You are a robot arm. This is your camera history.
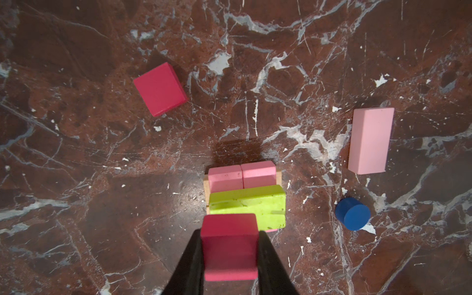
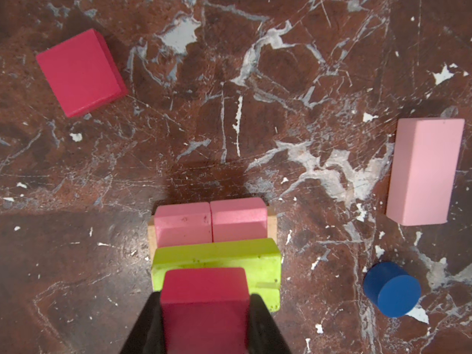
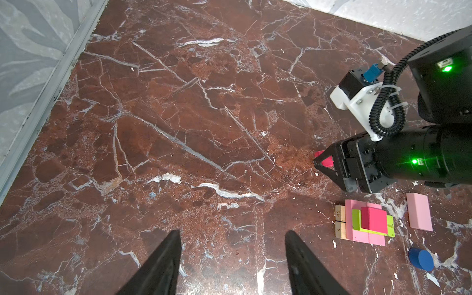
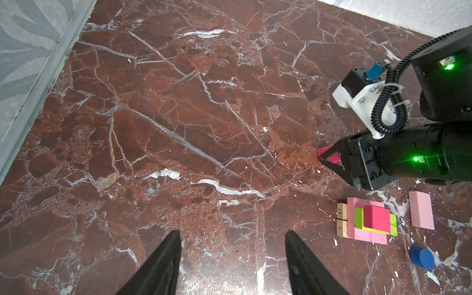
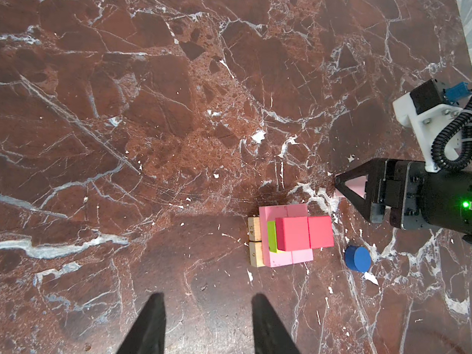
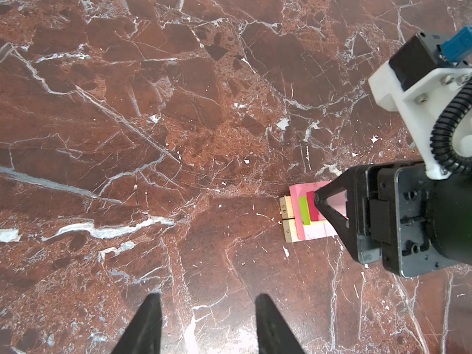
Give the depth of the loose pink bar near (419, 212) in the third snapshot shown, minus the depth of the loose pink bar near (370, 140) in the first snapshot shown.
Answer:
0.15 m.
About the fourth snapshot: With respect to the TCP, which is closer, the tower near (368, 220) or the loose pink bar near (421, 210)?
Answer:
The tower.
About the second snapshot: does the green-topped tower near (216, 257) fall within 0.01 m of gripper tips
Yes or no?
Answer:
No.
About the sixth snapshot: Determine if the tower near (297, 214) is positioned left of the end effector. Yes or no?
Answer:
No.
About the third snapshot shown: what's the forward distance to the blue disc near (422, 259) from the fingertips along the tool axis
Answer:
About 0.11 m.
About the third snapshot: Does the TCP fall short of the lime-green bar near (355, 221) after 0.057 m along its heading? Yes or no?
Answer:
Yes.
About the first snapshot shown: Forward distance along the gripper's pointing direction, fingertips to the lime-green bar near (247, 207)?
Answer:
About 0.03 m.
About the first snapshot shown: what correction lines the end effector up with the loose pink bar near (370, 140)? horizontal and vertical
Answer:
0.13 m right and 0.02 m up.
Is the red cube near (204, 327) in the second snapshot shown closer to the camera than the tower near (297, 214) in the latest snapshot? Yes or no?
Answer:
Yes.
